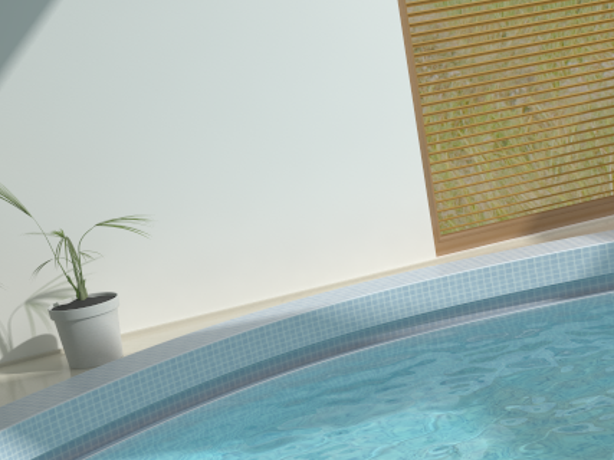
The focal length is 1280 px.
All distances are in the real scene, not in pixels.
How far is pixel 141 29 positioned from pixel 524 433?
364 centimetres

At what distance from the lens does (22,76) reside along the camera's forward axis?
779 centimetres

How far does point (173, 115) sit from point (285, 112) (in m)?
0.73

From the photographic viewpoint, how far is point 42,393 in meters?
6.80

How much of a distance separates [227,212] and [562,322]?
7.38 ft

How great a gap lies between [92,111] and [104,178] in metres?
0.41

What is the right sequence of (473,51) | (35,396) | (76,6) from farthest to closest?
(473,51) > (76,6) > (35,396)

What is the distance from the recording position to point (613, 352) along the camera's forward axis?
22.5ft

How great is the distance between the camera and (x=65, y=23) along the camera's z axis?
309 inches

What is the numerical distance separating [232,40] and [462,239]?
216 cm

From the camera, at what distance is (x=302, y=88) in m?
8.33

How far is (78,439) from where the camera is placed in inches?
265

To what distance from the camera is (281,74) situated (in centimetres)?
828

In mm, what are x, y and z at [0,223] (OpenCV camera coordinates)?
(-1836, -31, 7835)

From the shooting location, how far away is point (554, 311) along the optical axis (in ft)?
26.0

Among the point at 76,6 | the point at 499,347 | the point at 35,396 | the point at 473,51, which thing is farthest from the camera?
the point at 473,51

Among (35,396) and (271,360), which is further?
(271,360)

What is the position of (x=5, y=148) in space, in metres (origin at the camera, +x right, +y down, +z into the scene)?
(-1.79, -0.48, 7.81)

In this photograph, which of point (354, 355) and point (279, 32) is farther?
point (279, 32)

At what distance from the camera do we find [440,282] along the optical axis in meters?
7.93

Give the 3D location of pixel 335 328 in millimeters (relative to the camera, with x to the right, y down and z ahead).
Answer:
(175, 598, 7713)

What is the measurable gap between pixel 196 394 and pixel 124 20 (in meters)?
2.34

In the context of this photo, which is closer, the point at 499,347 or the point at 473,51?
the point at 499,347
